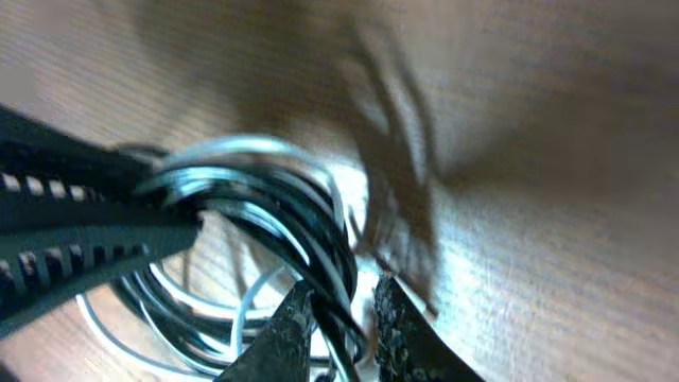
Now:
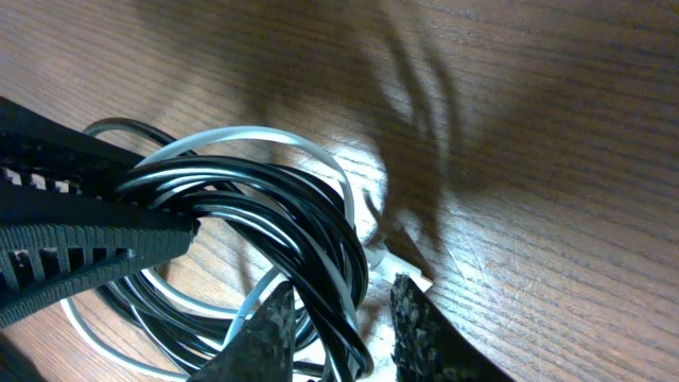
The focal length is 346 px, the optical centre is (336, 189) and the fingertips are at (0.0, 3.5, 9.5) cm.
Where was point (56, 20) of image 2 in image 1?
[62, 50]
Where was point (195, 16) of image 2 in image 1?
[194, 53]
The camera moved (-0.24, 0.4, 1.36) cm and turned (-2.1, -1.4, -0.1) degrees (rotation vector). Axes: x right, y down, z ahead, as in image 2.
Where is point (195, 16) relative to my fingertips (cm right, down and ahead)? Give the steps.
Same point in image 1: (194, 53)
Lens distortion: small
With the camera's turn undone = (194, 53) rotated by (2.1, 1.4, 0.1) degrees = (202, 39)
Shift in y = 39 - 16 = 23 px
Pixels from centre = 39 - 189 = -150 px
Depth = (focal length × move down - pixels from centre × move ahead) / shift = (346 × 0.4 - (-150) × 1.36) / 23 = (138.4 - (-204)) / 23 = 342.4 / 23 = 14.9 cm
Right of the camera = (x - centre x) × depth / focal length = (195 - 336) × 14.9 / 346 = -6.1 cm
Down from the camera = (y - centre y) × depth / focal length = (16 - 189) × 14.9 / 346 = -7.5 cm
From the fingertips = (right, down, depth) - fingertips = (-6.1, -7.5, 14.9) - (0.0, 3.5, 9.5) = (-6.1, -11.0, 5.4) cm
Between the fingers? no
